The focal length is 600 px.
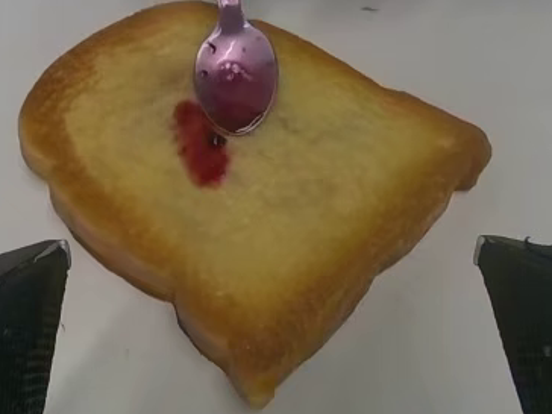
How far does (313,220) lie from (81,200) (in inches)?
2.68

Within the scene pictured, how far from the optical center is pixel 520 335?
0.09 meters

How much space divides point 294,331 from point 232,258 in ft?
0.09

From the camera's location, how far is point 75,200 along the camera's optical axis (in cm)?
17.5

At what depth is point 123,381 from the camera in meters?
0.16

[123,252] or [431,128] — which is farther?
[431,128]

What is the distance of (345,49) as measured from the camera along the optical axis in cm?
24.6

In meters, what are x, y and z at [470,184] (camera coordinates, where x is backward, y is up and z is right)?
(-0.202, 0.007, 0.063)

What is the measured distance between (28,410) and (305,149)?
0.410 feet

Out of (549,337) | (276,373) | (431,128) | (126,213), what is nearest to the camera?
(549,337)

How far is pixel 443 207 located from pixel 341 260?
4.6 cm

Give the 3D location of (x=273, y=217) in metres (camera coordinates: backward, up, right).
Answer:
(-0.172, -0.003, -0.001)

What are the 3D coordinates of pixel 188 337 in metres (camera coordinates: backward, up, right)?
(-0.163, -0.036, -0.024)

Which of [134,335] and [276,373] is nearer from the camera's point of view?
[276,373]

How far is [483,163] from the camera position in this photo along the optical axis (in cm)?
19.6

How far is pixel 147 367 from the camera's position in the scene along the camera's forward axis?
16.7 cm

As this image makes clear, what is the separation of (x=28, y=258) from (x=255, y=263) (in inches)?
3.35

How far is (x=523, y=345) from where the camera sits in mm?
90

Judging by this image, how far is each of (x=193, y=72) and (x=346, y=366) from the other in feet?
0.36

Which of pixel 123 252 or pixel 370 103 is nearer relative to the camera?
pixel 123 252

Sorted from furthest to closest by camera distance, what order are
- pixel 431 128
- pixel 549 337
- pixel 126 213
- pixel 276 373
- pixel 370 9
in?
1. pixel 370 9
2. pixel 431 128
3. pixel 126 213
4. pixel 276 373
5. pixel 549 337

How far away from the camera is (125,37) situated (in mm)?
220

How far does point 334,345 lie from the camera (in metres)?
0.17
